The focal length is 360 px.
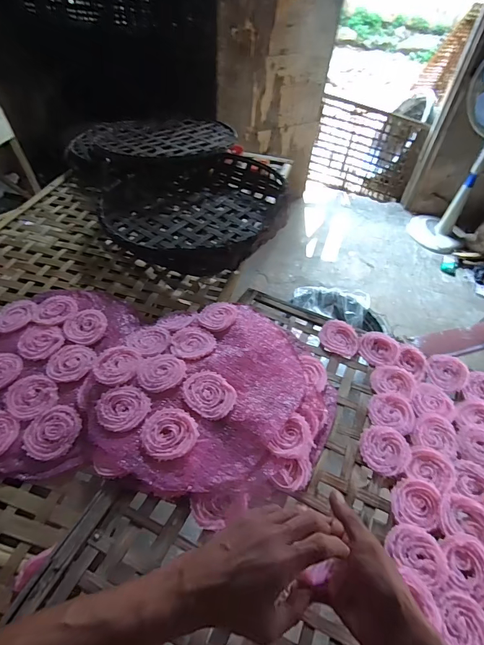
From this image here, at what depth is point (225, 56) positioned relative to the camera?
1566mm

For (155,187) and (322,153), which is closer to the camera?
(155,187)

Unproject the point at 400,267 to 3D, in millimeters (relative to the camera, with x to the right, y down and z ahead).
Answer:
(924, -322, 2081)

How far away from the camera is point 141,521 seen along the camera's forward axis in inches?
18.19

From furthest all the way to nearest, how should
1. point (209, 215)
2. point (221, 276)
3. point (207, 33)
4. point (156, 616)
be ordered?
point (207, 33) → point (209, 215) → point (221, 276) → point (156, 616)

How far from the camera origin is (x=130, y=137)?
103.6 centimetres

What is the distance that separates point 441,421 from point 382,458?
130 mm

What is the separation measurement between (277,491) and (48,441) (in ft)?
1.113

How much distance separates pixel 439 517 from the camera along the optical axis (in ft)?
1.598

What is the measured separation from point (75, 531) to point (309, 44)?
6.837 ft

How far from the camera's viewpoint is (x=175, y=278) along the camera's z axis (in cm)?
77.5

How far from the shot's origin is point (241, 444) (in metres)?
0.513

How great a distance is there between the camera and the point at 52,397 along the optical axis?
22.32 inches

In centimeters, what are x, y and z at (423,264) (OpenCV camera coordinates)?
(106.2, -34.2, 209.2)

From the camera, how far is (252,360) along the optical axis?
0.601 metres

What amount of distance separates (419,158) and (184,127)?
1.699 metres

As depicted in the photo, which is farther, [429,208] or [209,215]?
[429,208]

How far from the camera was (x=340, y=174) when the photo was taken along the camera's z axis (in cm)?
243.9

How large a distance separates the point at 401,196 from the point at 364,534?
2488 millimetres

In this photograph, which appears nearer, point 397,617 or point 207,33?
point 397,617

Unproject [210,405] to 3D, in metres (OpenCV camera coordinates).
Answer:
(-0.048, 0.124, 0.538)

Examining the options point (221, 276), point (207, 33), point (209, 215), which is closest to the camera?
point (221, 276)

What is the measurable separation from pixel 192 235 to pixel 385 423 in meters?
0.576
